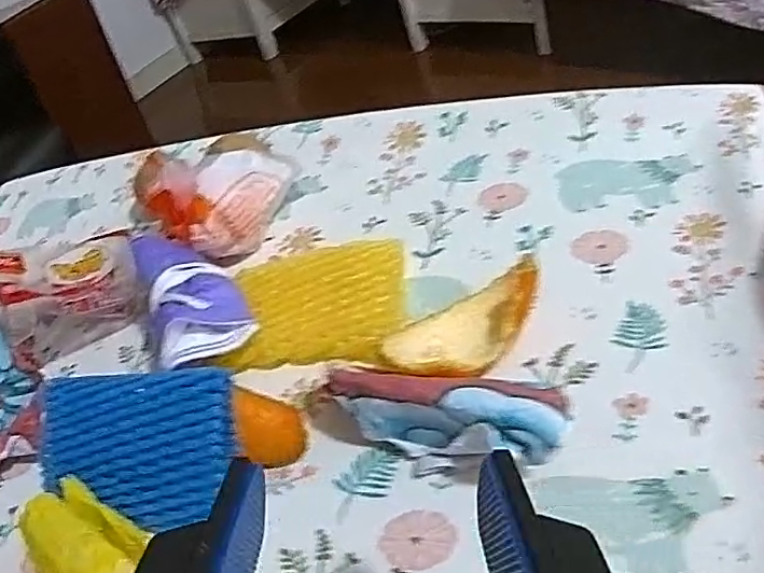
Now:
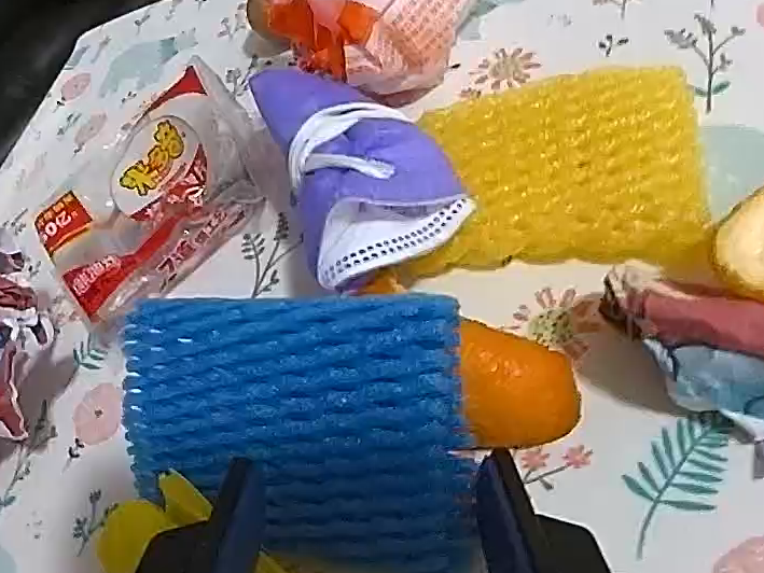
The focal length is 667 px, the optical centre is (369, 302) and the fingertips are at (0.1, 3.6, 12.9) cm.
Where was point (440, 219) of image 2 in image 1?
[236, 333]
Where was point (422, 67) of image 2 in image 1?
[242, 240]
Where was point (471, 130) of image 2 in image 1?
[265, 283]
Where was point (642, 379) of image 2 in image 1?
[348, 426]
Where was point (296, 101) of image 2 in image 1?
[158, 258]
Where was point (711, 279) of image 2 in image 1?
[380, 364]
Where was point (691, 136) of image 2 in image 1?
[397, 284]
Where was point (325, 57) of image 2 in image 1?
[180, 230]
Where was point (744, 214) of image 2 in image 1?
[414, 329]
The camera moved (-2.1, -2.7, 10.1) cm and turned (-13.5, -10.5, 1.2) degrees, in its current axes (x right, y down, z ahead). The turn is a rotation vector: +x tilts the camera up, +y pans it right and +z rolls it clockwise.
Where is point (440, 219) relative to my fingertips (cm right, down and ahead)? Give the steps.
In image 1: (236, 333)
Lens distortion: small
Corrected for the turn = (236, 333) rotated by (13.5, 10.5, -1.2) degrees = (358, 176)
Parallax in x = 358 − 440 = -82 px
Pixels from centre = 358 − 369 = -11 px
Depth = (focal length × move right − pixels from centre × move ahead) / parallax = (667 × (-2.1) − (-11) × 10.1) / (-82) = (-1400.7 − (-111.1)) / (-82) = -1289.6 / (-82) = 15.7 cm
Right of the camera = (x − centre x) × depth / focal length = (440 − 369) × 15.7 / 667 = 1.7 cm
Down from the camera = (y − centre y) × depth / focal length = (219 − 302) × 15.7 / 667 = -2.0 cm
Offset = (right, down, depth) − fingertips = (1.7, -2.0, 15.7) − (0.1, 3.6, 12.9) = (1.6, -5.6, 2.8) cm
If I closed now, would that point be between the fingertips? no
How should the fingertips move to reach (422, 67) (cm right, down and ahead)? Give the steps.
In image 1: (242, 240)
Lens distortion: too large to triangulate
Depth by eye ≈ 19.5 cm
Right of the camera ≈ 1.6 cm
Down from the camera ≈ -7.2 cm
Offset = (right, down, depth) − fingertips = (1.6, -7.2, 19.5) − (0.1, 3.6, 12.9) = (1.5, -10.8, 6.6) cm
If I closed now, would that point be between the fingertips? no
